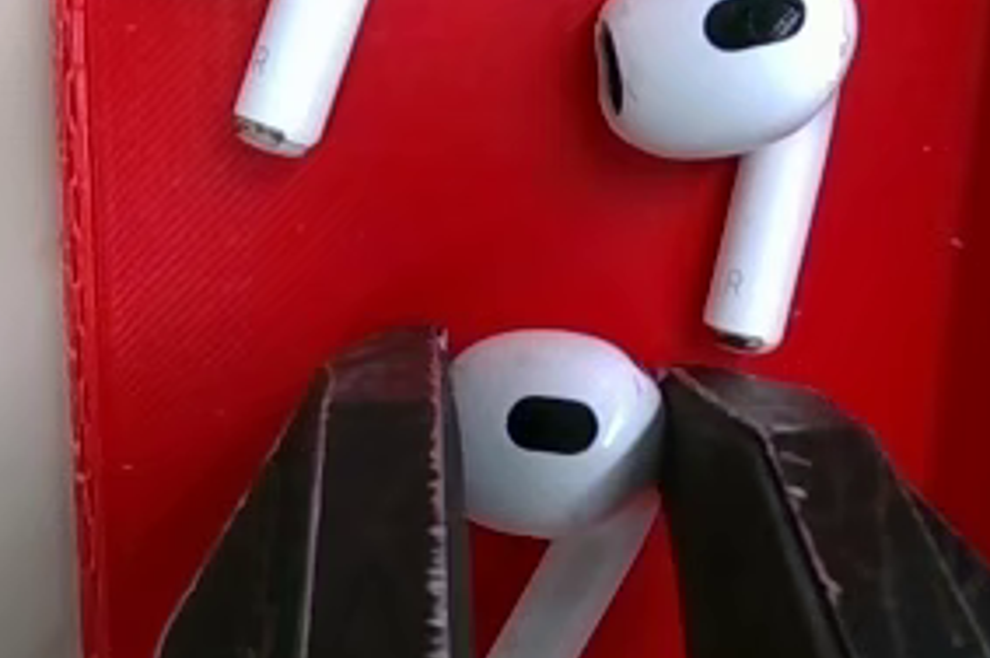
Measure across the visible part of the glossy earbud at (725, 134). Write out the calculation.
Actual size ≈ 1.7 cm
Edges: (603, 104), (824, 159)
Size in pixels = sqrt((824 - 603)^2 + (159 - 104)^2) = 228 px
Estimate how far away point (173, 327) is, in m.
0.103
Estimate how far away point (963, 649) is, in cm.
6.8
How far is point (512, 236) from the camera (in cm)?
10.5
